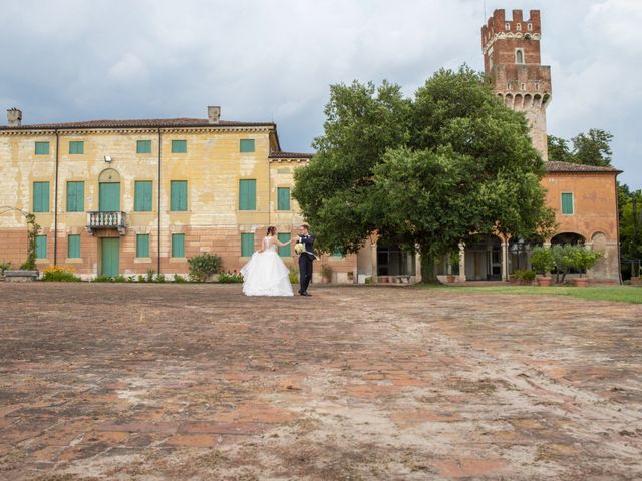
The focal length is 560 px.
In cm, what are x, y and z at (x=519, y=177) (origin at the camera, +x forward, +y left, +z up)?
(2055, -722, 229)

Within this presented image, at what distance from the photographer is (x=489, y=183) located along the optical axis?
66.2ft

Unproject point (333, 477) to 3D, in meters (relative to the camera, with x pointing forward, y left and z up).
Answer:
(2.00, -0.04, -0.84)

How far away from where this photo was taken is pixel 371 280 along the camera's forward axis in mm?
35000

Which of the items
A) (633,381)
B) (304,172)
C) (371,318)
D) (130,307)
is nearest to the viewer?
(633,381)

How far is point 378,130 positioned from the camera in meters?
21.6

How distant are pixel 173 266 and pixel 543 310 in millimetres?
29237

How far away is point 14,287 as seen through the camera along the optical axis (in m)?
20.1

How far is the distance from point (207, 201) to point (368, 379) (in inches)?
1304

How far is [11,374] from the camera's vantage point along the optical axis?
12.8ft

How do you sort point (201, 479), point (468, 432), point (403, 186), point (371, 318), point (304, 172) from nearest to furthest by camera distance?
point (201, 479) < point (468, 432) < point (371, 318) < point (403, 186) < point (304, 172)

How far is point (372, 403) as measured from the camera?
123 inches

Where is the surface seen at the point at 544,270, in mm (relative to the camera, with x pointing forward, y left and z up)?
(30641, -12131, -1608)

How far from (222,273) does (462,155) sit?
1889cm

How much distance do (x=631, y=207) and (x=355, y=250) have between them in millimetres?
33597

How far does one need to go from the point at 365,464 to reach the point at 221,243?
112 ft

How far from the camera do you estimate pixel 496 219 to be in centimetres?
2070

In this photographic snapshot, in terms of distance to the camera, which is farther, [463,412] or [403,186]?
[403,186]

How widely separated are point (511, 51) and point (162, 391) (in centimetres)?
5108

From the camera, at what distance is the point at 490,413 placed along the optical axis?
292 centimetres

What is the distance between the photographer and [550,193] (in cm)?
3725

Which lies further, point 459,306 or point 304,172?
point 304,172

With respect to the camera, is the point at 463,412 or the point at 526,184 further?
the point at 526,184
